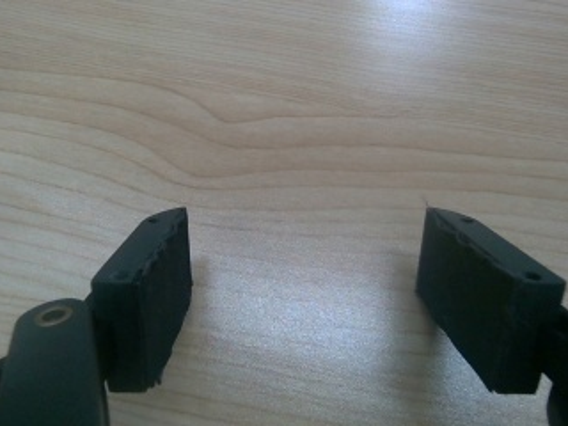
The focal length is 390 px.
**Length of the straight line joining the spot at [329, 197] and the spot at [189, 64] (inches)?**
3.2

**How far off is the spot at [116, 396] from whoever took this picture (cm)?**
9.3

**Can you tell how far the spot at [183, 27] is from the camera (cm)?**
16.4

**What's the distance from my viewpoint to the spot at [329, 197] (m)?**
0.123

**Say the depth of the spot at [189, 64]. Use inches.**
6.0

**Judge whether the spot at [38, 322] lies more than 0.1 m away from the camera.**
no

